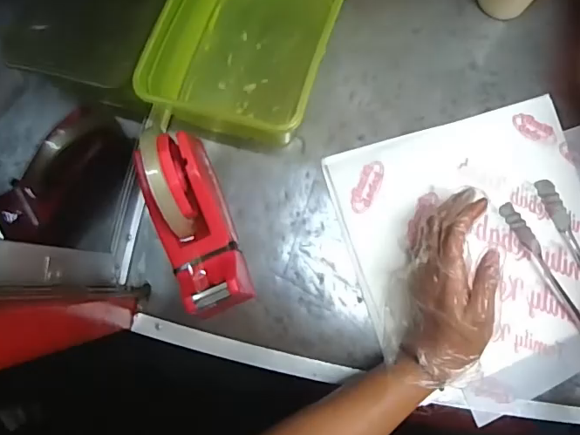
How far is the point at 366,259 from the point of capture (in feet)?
1.661

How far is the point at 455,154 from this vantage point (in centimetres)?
51.3

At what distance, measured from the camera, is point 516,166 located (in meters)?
0.507

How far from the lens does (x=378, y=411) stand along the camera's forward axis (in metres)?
0.424

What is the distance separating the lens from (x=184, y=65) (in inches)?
20.34

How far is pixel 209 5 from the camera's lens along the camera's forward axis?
0.521 metres
